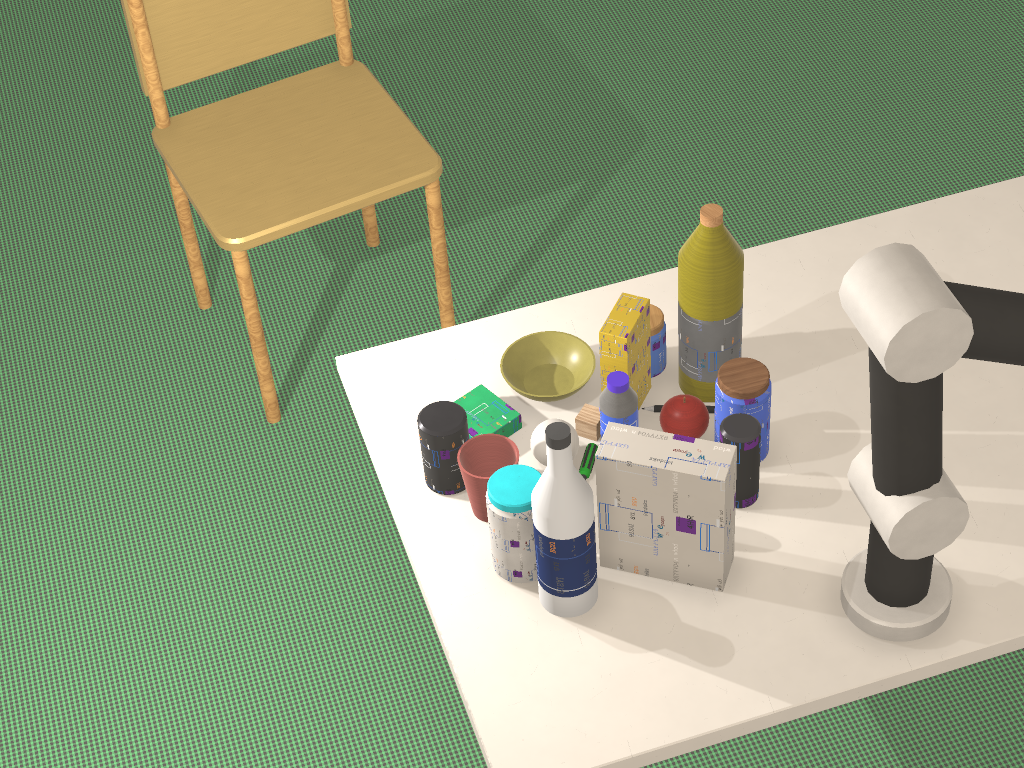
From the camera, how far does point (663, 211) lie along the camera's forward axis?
13.452 feet

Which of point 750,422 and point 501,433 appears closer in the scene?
point 750,422

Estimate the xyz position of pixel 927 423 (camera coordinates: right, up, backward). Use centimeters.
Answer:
(46.5, -4.4, -216.1)

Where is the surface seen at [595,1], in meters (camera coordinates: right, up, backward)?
(0.203, 0.928, -4.686)

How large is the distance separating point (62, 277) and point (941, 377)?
2405 millimetres

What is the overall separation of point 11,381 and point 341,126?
860mm

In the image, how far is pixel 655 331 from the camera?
2693 mm

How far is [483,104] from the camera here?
4.41 metres

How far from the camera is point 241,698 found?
10.668ft

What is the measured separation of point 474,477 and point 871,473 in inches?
20.51

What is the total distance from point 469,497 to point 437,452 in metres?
0.07

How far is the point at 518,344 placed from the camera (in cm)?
277.1

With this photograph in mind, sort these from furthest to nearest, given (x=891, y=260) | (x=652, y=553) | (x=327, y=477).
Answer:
(x=327, y=477) > (x=652, y=553) > (x=891, y=260)

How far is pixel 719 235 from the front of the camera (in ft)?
8.32

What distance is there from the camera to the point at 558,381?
275.7 cm

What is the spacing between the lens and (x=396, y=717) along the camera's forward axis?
320.4 centimetres

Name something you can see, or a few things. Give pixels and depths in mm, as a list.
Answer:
- bowl (548,365): 2781 mm
- block (588,422): 2655 mm

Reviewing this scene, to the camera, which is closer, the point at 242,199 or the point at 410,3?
the point at 242,199
